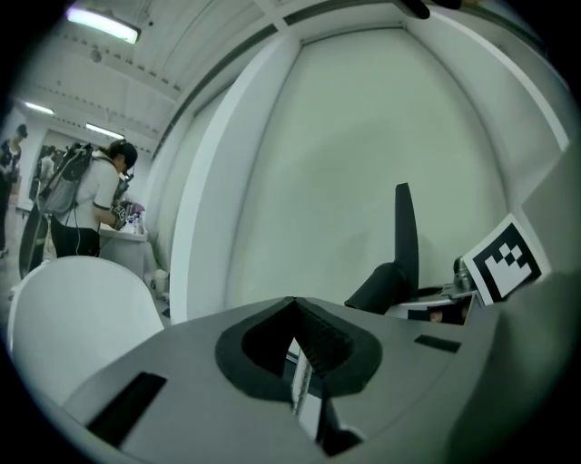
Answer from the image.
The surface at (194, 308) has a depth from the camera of 0.372 metres.
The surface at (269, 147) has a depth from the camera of 0.542 metres.
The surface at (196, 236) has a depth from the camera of 0.373 metres.
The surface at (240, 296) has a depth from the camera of 0.494 metres.
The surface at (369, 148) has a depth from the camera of 0.331 metres.
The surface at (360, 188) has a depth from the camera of 0.336 metres.
